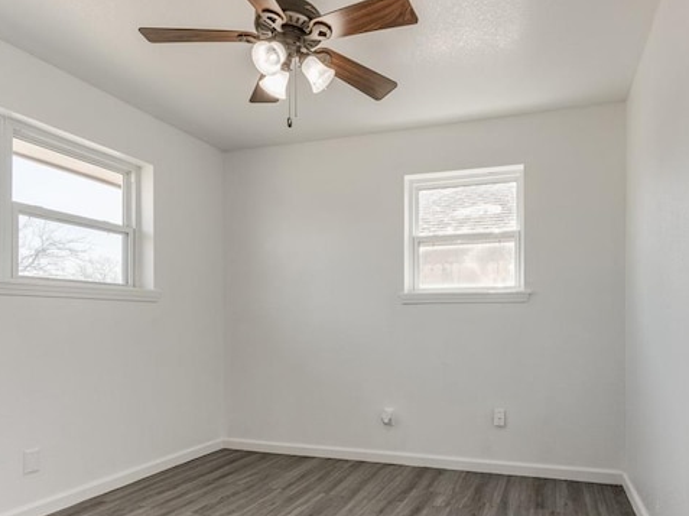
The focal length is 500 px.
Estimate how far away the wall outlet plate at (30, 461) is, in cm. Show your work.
Edges: (31, 448), (31, 474)
True size ≈ 14.2 cm
Size in pixels = 474 - 448 = 26 px
Distance from the camera = focal length * true size / size in pixels = 500 * 14.2 / 26 = 273.1 cm
